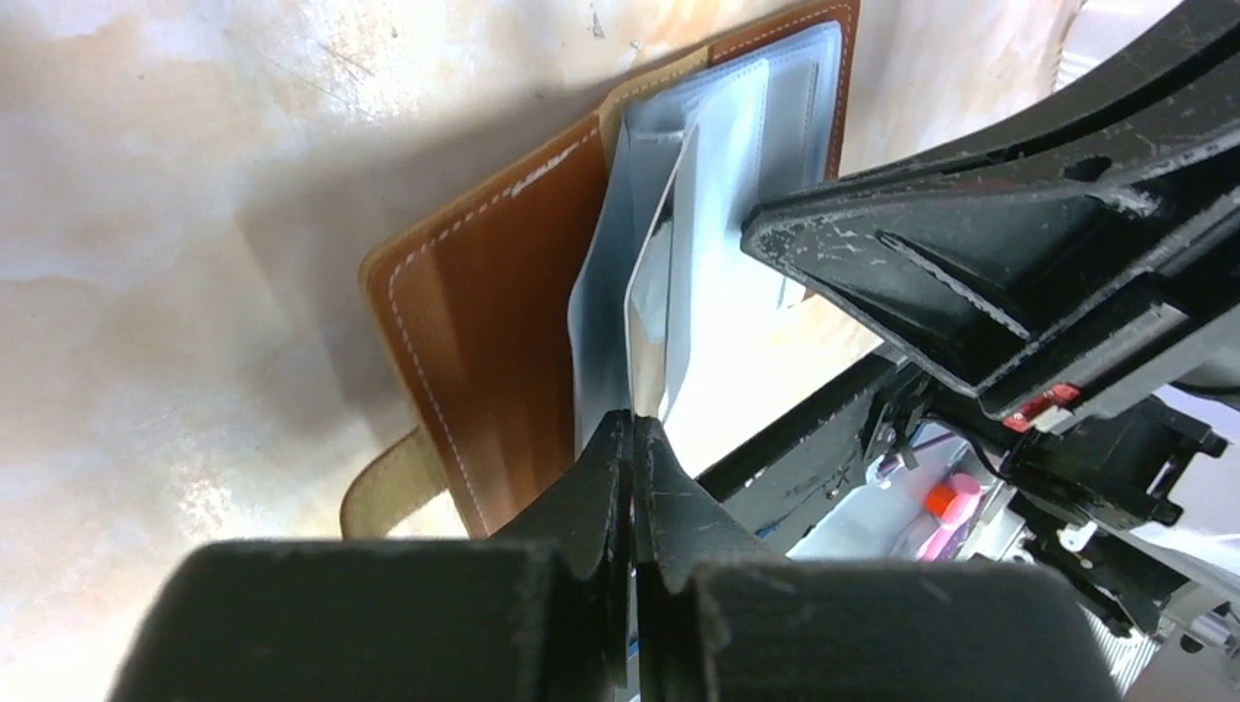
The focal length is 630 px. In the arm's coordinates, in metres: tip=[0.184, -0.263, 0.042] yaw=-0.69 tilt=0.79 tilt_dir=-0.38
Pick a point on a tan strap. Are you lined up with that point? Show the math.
Tan strap: pixel (398, 483)
Going straight down, the gripper lands at: (579, 395)
Error right in the picture ≈ -0.046 m
Error up in the picture ≈ -0.006 m
Picture right, in the arm's axes = (cos(yaw), sin(yaw)) = (cos(-0.69), sin(-0.69)) = (0.771, -0.637)
Picture up, in the arm's axes = (-sin(yaw), cos(yaw)) = (0.637, 0.771)
Move = error right × picture right + error up × picture up = -0.046 × (0.771, -0.637) + (-0.006) × (0.637, 0.771) = (-0.039, 0.025) m
Target = tip + move = (0.184, -0.263) + (-0.039, 0.025) = (0.145, -0.238) m
Length of the move = √((-0.039)² + 0.025²) = 0.046 m
Lined up (within 0.02 m)? 0.046 ≥ 0.02, so no
